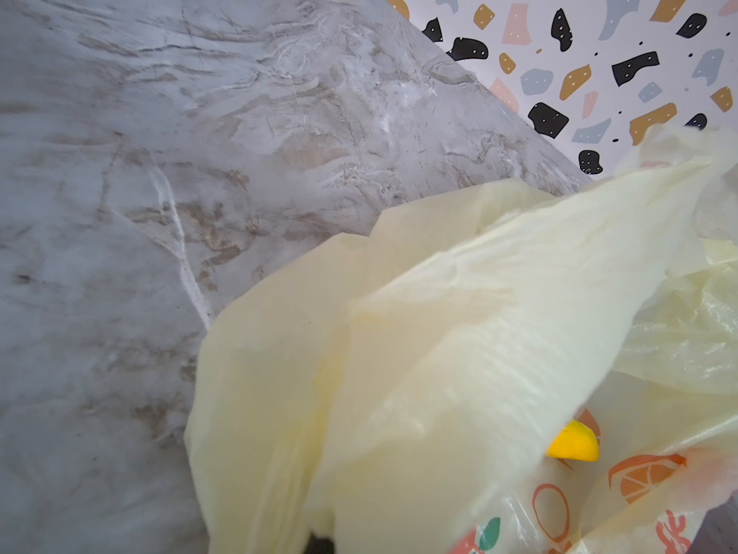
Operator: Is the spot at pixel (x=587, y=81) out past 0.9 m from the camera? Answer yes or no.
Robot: no
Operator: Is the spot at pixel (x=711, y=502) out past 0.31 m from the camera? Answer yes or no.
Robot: no
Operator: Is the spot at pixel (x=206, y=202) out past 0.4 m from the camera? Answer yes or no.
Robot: no
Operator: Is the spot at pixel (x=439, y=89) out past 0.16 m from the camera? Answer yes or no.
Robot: yes
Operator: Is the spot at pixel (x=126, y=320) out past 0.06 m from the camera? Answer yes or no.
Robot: yes
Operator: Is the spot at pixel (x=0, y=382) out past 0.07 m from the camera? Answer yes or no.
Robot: yes
